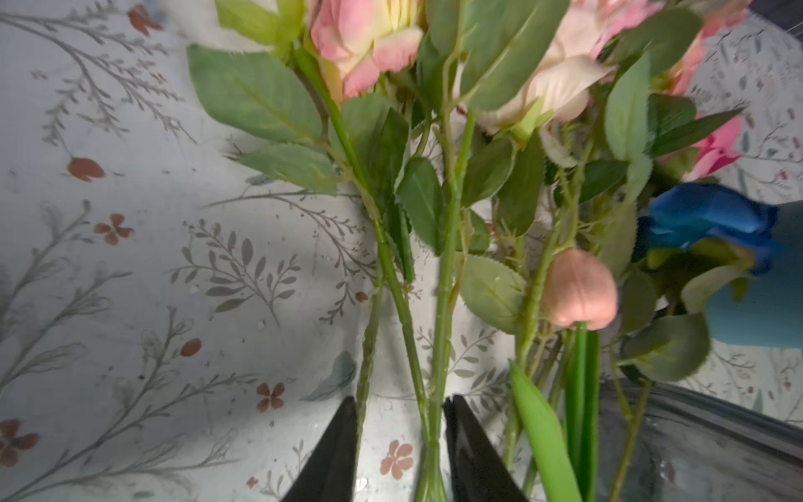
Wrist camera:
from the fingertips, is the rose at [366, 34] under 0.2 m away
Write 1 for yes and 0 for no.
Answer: 1
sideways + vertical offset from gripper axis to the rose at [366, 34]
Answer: 0.015 m to the left, then 0.111 m up
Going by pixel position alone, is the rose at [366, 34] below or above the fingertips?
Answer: above
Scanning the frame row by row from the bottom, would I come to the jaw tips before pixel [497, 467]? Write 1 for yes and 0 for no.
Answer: 0
